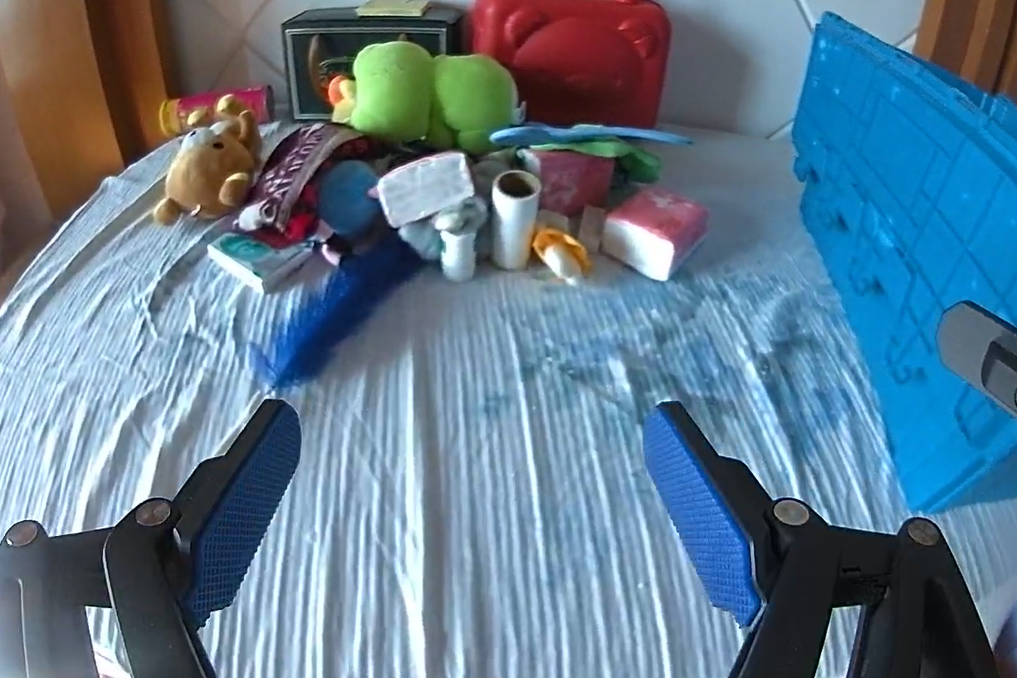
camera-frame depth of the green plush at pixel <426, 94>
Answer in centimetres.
58 centimetres
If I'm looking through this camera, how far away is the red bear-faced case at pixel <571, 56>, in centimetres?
67 centimetres
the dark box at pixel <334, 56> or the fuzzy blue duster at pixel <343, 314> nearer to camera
The fuzzy blue duster
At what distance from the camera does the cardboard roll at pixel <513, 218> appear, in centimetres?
50 centimetres
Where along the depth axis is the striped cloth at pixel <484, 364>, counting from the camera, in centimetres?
45 centimetres
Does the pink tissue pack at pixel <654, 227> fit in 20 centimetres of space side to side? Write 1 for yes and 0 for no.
1
